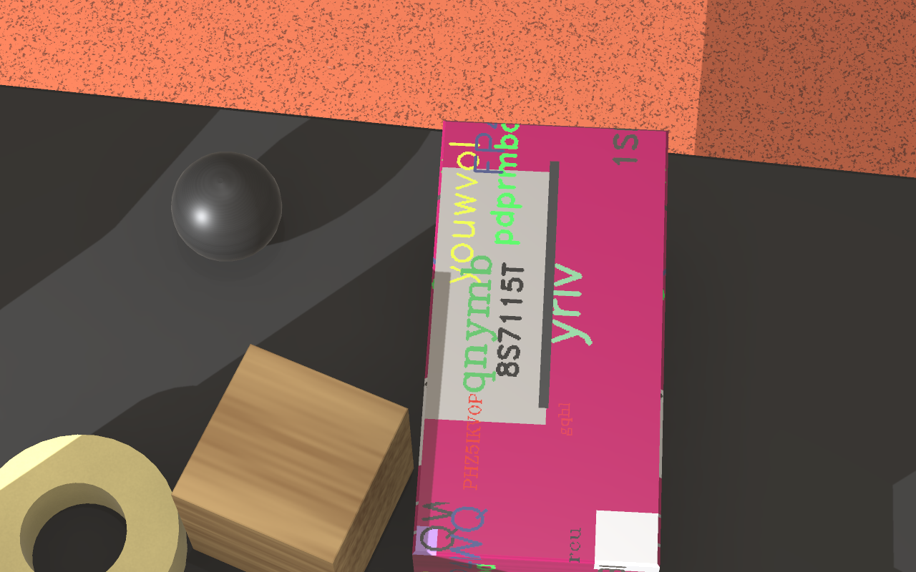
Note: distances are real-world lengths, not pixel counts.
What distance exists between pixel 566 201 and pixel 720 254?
0.308 feet

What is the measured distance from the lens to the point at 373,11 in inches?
66.39

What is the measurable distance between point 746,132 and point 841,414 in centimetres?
99.2

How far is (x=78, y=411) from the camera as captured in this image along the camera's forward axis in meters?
0.67

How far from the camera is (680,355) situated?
2.202 feet

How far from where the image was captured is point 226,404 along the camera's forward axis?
61.1 cm

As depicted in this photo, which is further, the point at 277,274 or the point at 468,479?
the point at 277,274

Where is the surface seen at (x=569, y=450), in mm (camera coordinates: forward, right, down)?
(578, 31, 45)

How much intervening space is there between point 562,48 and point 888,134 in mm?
263

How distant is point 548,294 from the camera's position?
1.962 feet

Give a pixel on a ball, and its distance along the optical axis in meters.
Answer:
(226, 206), 0.658 meters

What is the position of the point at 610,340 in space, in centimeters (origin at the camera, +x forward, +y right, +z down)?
(59.2, 4.3, 1.5)

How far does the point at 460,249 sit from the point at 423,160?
0.10m

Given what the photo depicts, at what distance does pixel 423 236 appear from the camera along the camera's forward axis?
690 mm

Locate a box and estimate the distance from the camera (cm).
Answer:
(544,352), 59.1 cm

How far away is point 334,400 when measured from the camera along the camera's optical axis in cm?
61.1

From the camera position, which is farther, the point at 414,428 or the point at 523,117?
the point at 523,117

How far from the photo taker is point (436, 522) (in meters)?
0.57

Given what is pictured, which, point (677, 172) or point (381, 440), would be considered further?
point (677, 172)
